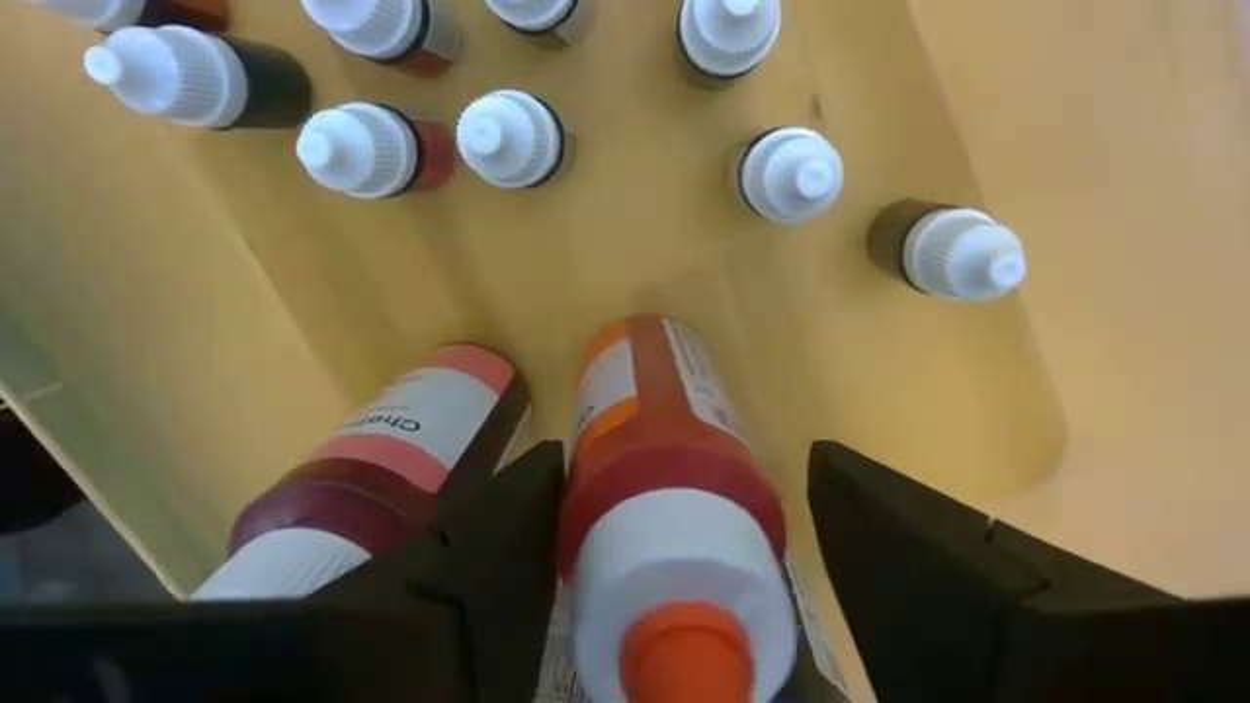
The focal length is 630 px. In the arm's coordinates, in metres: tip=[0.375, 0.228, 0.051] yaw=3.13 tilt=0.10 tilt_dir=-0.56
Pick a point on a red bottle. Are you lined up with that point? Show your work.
Red bottle: pixel (374, 469)
Going straight down, the gripper lands at: (687, 461)
Offset right in the image ≈ -0.052 m
Offset up in the image ≈ 0.000 m
Image right, in the arm's axes = (cos(yaw), sin(yaw)) = (cos(3.13), sin(3.13)) = (-1.000, 0.012)
Image up, in the arm's axes = (-sin(yaw), cos(yaw)) = (-0.012, -1.000)
Move = offset right × image right + offset up × image up = -0.052 × (-1.000, 0.012) + 0.000 × (-0.012, -1.000) = (0.052, -0.001) m
Target = tip + move = (0.375, 0.228) + (0.052, -0.001) = (0.427, 0.227) m
Length of the move = √(0.052² + (-0.001)²) = 0.052 m
Lined up (within 0.02 m)? 0.052 ≥ 0.02, so no
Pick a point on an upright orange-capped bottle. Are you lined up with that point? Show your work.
Upright orange-capped bottle: pixel (665, 469)
Going straight down, the gripper lands at: (687, 461)
Offset right in the image ≈ -0.004 m
Offset up in the image ≈ 0.011 m
Image right, in the arm's axes = (cos(yaw), sin(yaw)) = (cos(3.13), sin(3.13)) = (-1.000, 0.012)
Image up, in the arm's axes = (-sin(yaw), cos(yaw)) = (-0.012, -1.000)
Move = offset right × image right + offset up × image up = -0.004 × (-1.000, 0.012) + 0.011 × (-0.012, -1.000) = (0.004, -0.011) m
Target = tip + move = (0.375, 0.228) + (0.004, -0.011) = (0.379, 0.217) m
Length of the move = √(0.004² + (-0.011)²) = 0.012 m
Lined up (within 0.02 m)? 0.012 < 0.02, so yes
